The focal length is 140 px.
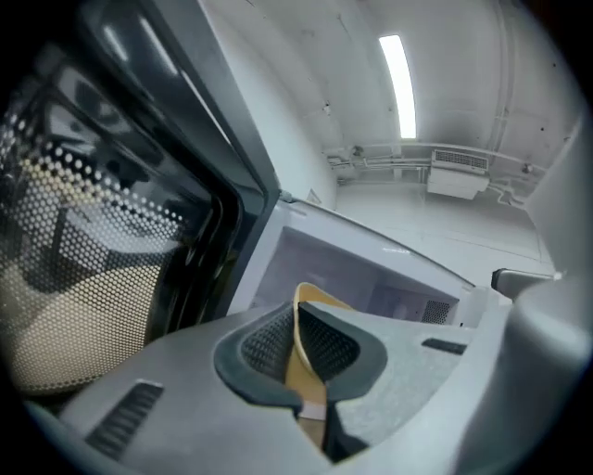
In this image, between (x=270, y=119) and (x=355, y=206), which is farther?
(x=355, y=206)

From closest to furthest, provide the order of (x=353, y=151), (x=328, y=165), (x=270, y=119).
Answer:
(x=270, y=119) < (x=353, y=151) < (x=328, y=165)

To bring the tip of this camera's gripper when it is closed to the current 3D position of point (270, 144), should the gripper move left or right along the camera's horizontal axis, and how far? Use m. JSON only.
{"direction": "left", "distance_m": 0.335}

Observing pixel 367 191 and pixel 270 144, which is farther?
pixel 367 191

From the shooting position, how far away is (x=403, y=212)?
222.0 cm

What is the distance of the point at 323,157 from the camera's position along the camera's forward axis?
2519 mm

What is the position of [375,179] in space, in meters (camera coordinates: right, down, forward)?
(1.734, -1.201, 2.658)

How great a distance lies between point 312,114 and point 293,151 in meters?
0.675

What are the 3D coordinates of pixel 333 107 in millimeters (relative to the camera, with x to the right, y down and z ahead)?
(558, -1898, 1601)

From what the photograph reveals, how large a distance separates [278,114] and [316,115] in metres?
0.707

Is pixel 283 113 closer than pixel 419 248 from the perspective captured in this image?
Yes

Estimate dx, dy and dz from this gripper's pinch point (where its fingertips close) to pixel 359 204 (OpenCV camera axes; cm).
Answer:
(136.3, -71.2, 271.1)

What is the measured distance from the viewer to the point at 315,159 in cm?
233.9

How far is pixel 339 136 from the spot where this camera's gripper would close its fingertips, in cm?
258.3

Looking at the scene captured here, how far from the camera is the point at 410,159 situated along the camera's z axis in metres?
1.809

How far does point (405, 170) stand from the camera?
2.319 meters

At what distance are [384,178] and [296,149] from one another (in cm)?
195.7

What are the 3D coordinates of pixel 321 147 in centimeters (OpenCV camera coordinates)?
(51.0, -169.2, 239.9)

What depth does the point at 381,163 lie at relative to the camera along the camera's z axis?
2.215m

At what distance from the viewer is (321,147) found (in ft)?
7.895

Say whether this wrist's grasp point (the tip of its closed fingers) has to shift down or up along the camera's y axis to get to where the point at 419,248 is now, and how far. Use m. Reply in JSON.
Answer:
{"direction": "down", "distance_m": 0.169}

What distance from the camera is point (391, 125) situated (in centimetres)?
156.6

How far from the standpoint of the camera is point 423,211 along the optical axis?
199.3 cm

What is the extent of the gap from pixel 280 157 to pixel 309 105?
1.023m

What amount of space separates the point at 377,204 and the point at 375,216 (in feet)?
0.911

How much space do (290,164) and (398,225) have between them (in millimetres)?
2169

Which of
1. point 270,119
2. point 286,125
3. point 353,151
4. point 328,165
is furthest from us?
point 328,165
